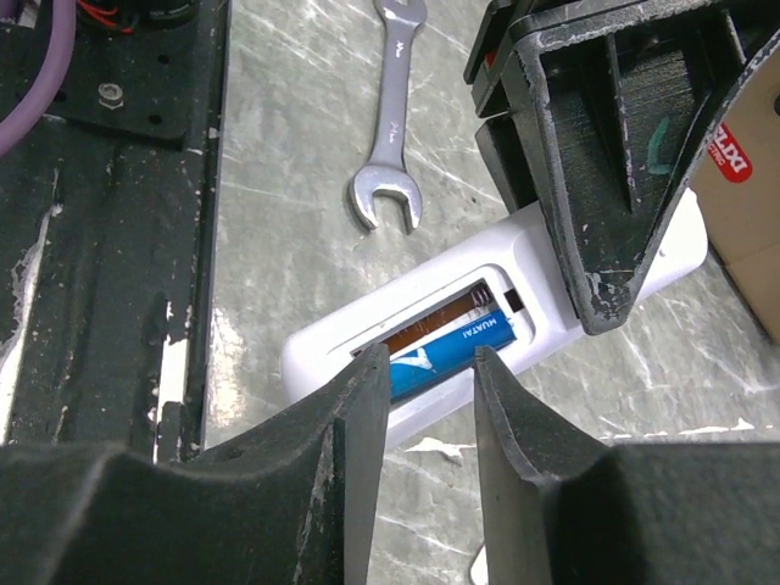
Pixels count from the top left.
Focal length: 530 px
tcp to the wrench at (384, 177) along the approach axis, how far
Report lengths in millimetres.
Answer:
186 mm
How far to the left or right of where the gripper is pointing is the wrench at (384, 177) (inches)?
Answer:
1.4 in to the left
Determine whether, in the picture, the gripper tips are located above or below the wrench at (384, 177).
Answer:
below
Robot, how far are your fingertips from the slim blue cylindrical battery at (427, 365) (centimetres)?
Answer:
0.3 cm
